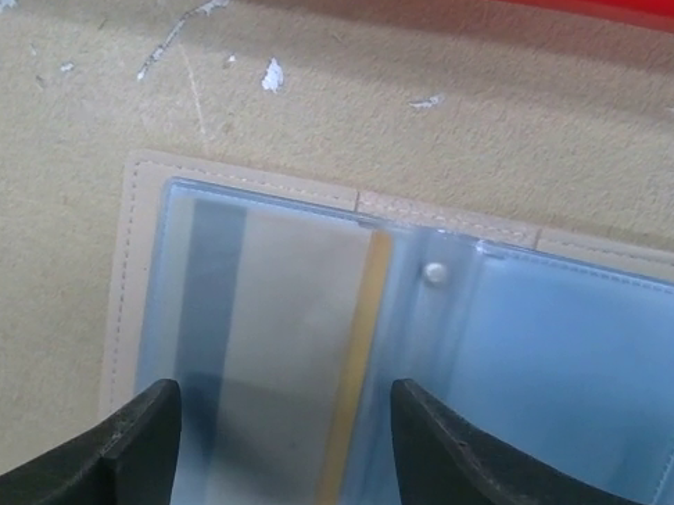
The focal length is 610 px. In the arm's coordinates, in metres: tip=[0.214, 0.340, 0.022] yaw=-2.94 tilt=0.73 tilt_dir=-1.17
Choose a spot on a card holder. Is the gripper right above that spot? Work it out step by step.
Card holder: pixel (315, 300)
Where the gripper would land: (292, 380)
Error right in the picture ≈ 0.007 m
Error up in the picture ≈ 0.022 m
Picture right, in the arm's axes = (cos(yaw), sin(yaw)) = (cos(-2.94), sin(-2.94)) = (-0.980, -0.200)
Picture up, in the arm's axes = (-sin(yaw), cos(yaw)) = (0.200, -0.980)
Move = error right × picture right + error up × picture up = 0.007 × (-0.980, -0.200) + 0.022 × (0.200, -0.980) = (-0.002, -0.023) m
New position = tip + move = (0.214, 0.340) + (-0.002, -0.023) = (0.212, 0.317) m
Distance to move = √((-0.002)² + (-0.023)²) = 0.023 m
Lined up (within 0.02 m)? 0.023 ≥ 0.02, so no
